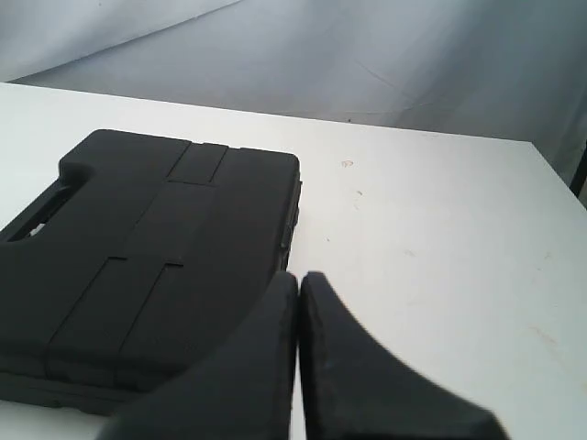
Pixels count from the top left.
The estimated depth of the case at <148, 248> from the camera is 0.312m.
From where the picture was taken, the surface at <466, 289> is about 0.394m away.
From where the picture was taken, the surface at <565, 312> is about 0.383m away.
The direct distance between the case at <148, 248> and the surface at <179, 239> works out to 0.023m.
